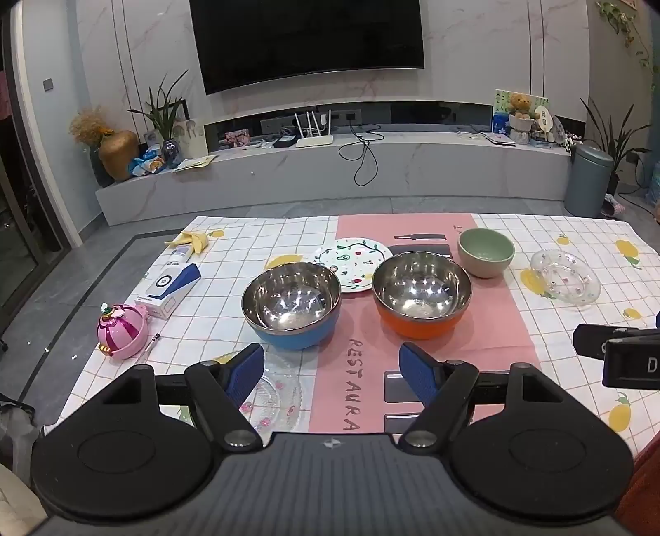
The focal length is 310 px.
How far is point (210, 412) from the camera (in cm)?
6.8
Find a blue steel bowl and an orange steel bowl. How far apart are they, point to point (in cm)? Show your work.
Blue steel bowl: at (293, 309), depth ≈ 40.1 cm
Orange steel bowl: at (422, 295), depth ≈ 40.2 cm
Gap across the image ≈ 17.3 cm
Depth gap = 40.2 − 40.1 = 0.1 cm
Distance = √(gap across the image² + depth gap²) = √(17.3² + 0.1²) = 17.3 cm
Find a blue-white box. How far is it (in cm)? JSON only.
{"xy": [169, 289], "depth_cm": 47.3}
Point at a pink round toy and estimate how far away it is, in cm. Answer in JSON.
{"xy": [122, 330], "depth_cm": 37.6}
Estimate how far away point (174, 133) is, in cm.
160.3
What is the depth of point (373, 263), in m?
0.51
